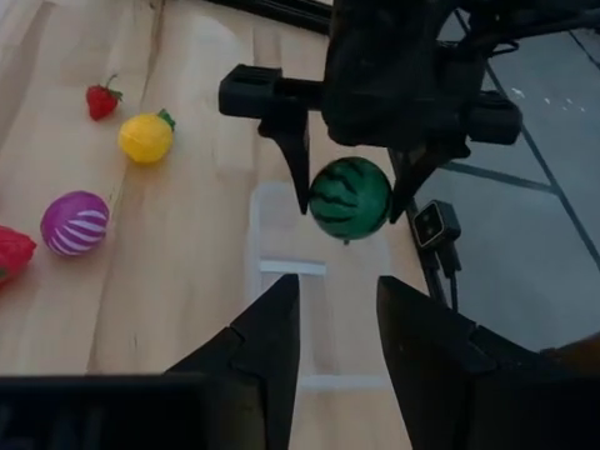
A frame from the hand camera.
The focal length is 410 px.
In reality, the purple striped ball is 2.2 inches wide.
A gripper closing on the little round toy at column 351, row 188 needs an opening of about 2.3 inches.
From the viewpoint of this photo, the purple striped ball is 12.7 inches away.
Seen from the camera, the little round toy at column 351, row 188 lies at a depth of 11.0 inches.
